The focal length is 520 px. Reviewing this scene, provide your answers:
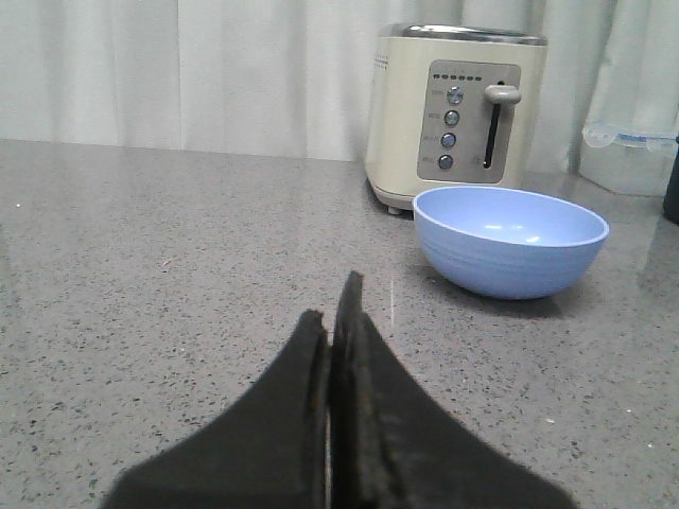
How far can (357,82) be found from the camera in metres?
0.728

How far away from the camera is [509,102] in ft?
1.464

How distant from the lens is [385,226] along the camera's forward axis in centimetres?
49.7

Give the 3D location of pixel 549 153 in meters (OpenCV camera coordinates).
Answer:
(0.306, -0.114, 0.767)

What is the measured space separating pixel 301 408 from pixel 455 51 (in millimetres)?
436

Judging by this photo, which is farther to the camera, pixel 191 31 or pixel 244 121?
pixel 244 121

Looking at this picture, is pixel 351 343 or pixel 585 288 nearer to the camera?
pixel 351 343

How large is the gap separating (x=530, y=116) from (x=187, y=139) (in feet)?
1.573

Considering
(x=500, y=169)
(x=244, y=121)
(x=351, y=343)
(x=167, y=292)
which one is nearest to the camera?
(x=351, y=343)

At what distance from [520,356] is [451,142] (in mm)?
243

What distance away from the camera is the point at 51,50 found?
0.707 meters

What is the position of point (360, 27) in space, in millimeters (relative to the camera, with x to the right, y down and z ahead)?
(26, -273, 700)

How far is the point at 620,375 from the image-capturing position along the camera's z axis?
11.27 inches

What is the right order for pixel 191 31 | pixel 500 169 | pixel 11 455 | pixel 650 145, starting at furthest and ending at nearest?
pixel 191 31 > pixel 650 145 > pixel 500 169 > pixel 11 455

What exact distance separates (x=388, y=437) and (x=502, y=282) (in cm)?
27.8

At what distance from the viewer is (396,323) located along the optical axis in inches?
12.74

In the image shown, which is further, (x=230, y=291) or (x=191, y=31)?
(x=191, y=31)

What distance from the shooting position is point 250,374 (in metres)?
0.266

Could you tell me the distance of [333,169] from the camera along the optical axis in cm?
71.3

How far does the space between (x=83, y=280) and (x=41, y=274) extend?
3.1 centimetres

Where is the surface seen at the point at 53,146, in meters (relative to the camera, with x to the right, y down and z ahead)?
(-0.400, -0.117, 0.732)

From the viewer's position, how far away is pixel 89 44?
704 mm

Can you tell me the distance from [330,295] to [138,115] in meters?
0.520
